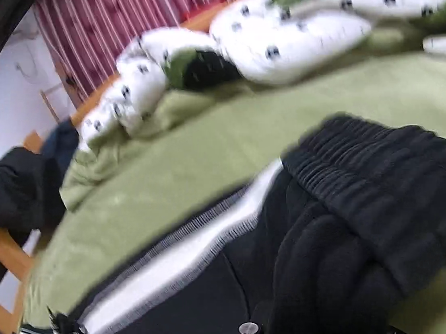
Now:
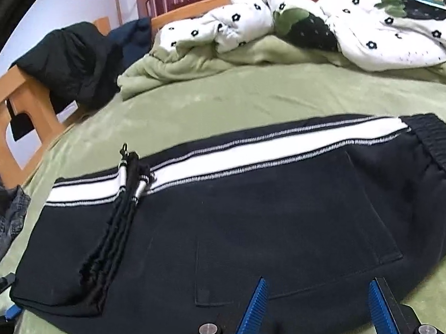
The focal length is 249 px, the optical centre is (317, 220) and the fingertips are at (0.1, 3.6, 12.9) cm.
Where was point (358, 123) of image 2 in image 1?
[237, 198]
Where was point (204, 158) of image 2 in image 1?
[108, 300]
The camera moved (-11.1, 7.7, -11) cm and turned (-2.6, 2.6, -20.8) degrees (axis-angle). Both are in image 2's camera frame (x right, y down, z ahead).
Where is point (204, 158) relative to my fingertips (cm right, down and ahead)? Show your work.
Match in image 1: (108, 300)
Lens distortion: too large to triangulate
Depth by eye: about 28.6 cm
Right of the camera: about -14.4 cm
Down from the camera: about -7.9 cm
From the fingertips = (right, down, depth) - fingertips = (-14.4, -7.9, 28.6) - (0.1, 3.6, 12.9) = (-14.5, -11.5, 15.7) cm
Between the fingers? no
